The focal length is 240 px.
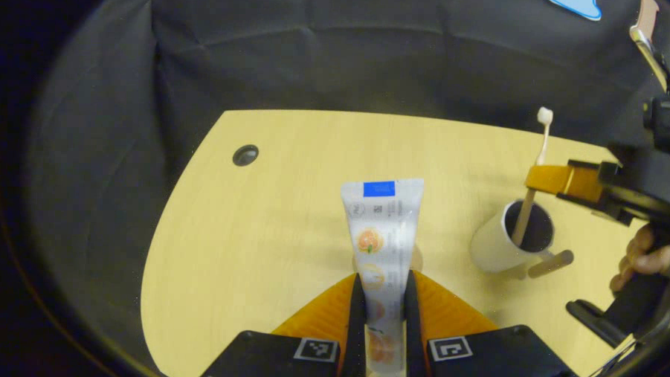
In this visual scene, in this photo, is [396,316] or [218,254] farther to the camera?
[218,254]

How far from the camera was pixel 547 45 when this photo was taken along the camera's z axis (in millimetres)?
294

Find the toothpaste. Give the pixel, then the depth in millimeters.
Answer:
(381, 250), 104 millimeters

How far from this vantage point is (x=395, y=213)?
3.96 inches

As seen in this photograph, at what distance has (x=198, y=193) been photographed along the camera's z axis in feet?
1.37

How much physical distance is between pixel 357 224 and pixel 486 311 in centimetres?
28.4

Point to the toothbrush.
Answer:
(545, 117)

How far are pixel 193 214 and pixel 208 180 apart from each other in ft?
0.28

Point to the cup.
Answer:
(514,239)

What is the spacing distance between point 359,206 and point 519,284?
313mm

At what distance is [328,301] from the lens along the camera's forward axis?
0.352 feet

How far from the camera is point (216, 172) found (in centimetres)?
43.9

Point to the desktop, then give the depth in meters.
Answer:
[257,236], 0.357 meters

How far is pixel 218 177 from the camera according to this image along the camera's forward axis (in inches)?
17.02

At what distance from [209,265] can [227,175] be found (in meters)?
0.19

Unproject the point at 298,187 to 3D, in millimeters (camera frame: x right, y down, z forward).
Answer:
(-61, -1, 395)

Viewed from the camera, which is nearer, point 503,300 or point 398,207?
point 398,207

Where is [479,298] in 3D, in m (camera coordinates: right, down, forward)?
(0.184, 0.175, 0.245)

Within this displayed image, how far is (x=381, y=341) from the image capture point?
0.373 ft

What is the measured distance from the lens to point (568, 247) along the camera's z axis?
22.7 cm

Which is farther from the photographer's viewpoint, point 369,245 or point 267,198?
point 267,198
